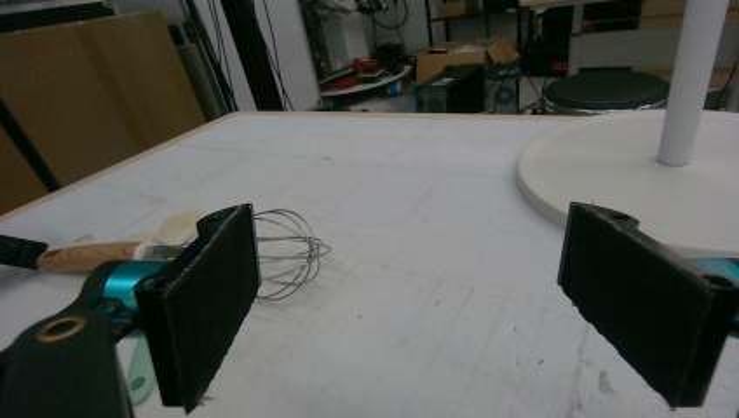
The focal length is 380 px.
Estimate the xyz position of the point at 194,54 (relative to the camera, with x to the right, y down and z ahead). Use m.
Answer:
(-0.964, -0.841, 2.066)

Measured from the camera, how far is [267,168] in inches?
17.13

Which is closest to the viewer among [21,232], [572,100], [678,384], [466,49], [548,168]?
[678,384]

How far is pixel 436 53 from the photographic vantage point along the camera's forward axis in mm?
2646

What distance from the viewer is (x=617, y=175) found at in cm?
26.2

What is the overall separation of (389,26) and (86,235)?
338.0 centimetres

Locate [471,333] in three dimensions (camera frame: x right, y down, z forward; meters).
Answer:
(0.050, 0.063, 0.188)

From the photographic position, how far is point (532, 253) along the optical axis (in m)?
0.229

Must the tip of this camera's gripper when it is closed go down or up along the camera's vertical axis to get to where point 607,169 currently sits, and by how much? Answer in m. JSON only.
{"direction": "up", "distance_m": 0.034}

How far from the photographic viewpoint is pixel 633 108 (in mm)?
936

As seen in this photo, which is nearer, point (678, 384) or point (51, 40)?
point (678, 384)

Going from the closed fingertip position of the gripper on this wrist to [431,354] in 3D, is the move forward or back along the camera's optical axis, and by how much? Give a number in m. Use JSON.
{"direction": "forward", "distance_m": 0.070}

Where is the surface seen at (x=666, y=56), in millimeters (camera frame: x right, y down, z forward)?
(1196, -611, 1516)

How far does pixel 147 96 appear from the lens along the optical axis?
1856 mm

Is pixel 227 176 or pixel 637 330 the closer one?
pixel 637 330

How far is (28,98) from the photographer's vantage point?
1.520 m

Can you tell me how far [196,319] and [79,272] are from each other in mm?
323

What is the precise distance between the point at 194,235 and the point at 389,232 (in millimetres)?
172

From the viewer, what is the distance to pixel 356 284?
0.236m

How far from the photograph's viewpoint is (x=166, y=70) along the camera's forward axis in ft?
6.278

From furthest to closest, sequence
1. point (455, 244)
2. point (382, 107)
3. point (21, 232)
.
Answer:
point (382, 107), point (21, 232), point (455, 244)

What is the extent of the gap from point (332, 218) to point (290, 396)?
15.3 centimetres

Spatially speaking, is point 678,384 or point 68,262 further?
point 68,262

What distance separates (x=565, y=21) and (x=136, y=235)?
2942 mm

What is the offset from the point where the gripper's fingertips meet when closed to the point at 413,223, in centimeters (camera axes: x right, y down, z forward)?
(2.4, 0.5, 16.9)

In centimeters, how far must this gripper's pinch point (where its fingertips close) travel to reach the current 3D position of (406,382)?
9.5

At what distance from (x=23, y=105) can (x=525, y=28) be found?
2.987 metres
